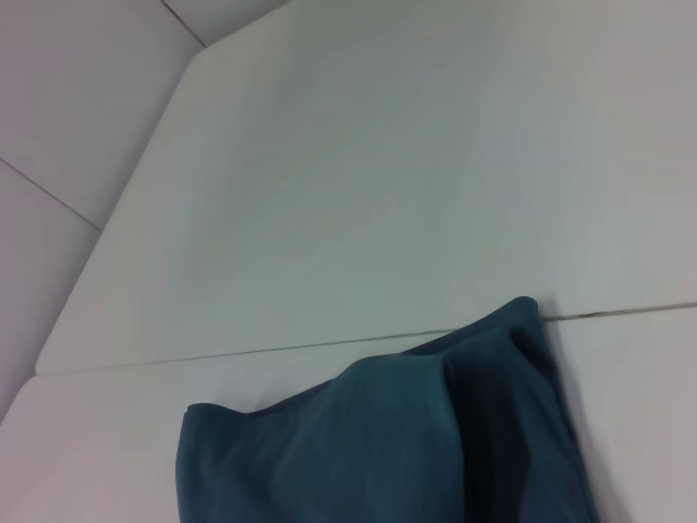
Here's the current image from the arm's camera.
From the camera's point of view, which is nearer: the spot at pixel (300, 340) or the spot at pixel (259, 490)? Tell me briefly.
The spot at pixel (259, 490), it seems.

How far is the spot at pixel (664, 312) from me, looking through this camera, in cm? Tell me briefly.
Close to 37.0 cm.

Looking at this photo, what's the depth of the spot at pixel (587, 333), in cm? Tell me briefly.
Somewhere near 39.0 cm.

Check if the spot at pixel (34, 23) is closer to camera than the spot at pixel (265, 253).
No.

